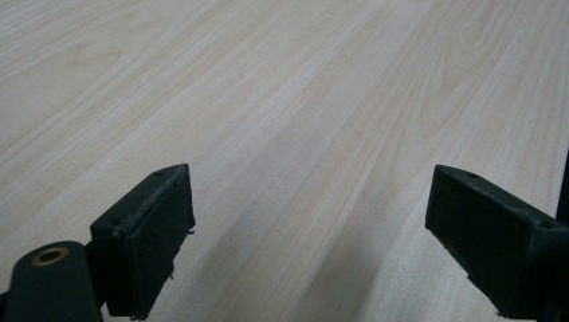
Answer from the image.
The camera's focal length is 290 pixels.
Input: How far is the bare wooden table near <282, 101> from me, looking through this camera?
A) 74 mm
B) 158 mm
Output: B)
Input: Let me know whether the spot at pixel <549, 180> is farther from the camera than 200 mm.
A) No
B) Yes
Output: A)
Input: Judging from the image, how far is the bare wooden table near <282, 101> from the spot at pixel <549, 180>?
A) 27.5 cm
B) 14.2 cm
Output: B)
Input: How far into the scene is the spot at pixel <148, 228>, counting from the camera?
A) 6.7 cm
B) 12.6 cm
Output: A)
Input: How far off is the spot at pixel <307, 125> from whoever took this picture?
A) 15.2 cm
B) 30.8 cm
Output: A)
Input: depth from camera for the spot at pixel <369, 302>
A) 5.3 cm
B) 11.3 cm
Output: B)
